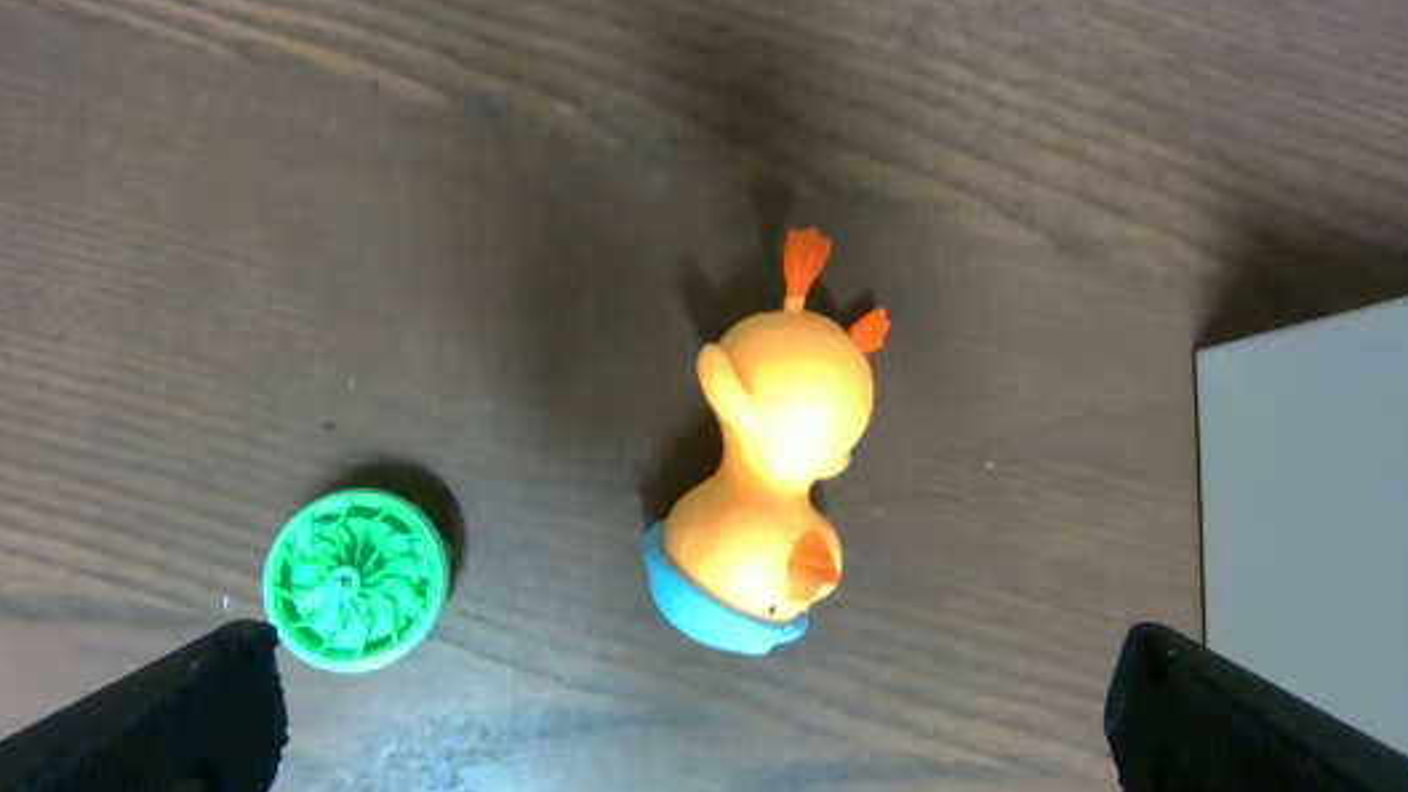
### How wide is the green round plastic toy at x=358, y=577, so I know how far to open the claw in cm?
5.2cm

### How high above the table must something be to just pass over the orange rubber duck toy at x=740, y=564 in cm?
4.9cm

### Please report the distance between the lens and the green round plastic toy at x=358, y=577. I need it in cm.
25.0cm

